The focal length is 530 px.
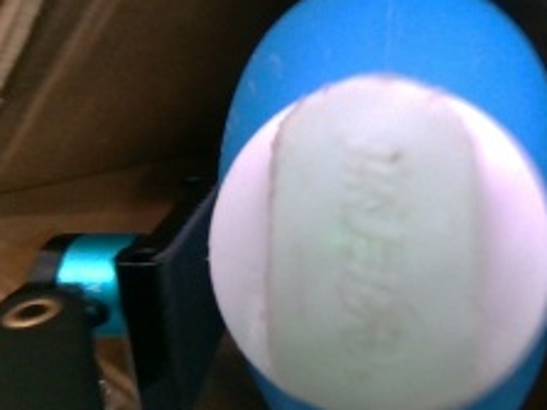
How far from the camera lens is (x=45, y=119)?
0.373 ft

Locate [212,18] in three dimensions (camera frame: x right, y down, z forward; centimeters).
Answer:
(-1.5, -4.8, 14.1)

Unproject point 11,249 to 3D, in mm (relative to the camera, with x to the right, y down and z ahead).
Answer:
(-49, 8, 111)

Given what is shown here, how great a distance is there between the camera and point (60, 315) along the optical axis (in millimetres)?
69

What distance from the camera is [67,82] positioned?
0.362ft

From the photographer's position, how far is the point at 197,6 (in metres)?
0.130

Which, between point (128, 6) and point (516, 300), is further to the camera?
point (128, 6)

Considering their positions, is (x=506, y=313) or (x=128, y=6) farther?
(x=128, y=6)

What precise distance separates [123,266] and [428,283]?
0.039 meters

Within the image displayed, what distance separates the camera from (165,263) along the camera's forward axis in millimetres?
73

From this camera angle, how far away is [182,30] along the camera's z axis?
5.21 inches

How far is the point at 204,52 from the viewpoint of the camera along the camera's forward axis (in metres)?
0.150

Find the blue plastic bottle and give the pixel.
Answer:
(398, 42)

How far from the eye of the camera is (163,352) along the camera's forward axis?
75 millimetres

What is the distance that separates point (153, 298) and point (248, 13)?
0.107 meters

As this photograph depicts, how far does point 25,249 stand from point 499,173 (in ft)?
0.306

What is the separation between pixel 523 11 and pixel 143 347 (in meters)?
0.075
